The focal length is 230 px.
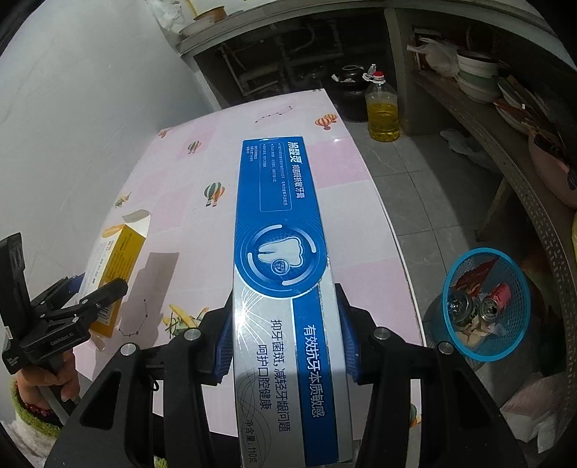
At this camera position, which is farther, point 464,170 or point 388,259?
point 464,170

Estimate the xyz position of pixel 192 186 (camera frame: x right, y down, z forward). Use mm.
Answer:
(-165, -82, 358)

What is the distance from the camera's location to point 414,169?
845 mm

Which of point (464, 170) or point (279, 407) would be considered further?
point (464, 170)

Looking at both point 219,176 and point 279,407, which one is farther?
point 219,176

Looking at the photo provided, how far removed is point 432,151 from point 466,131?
0.863 ft

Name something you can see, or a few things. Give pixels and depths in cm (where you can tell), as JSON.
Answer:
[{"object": "blue mesh trash basket", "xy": [523, 325]}, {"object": "long blue toothpaste box", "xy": [280, 258], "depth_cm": 10.3}, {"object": "dark jar", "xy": [350, 90], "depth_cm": 97.3}]

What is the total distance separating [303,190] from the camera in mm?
124

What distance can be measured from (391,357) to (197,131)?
604 mm

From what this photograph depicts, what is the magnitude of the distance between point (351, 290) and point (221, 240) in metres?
0.161

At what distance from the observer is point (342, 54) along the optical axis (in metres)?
1.033

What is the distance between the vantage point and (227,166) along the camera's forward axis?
1.167 feet

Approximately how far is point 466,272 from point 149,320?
582 mm

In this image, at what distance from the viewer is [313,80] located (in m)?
1.231

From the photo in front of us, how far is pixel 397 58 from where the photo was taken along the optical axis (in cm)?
68.2

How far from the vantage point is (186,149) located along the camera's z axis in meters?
0.465

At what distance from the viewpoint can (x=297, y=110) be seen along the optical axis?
40.1 centimetres

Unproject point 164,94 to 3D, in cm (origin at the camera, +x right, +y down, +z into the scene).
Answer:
(-52.8, -60.5, 72.7)
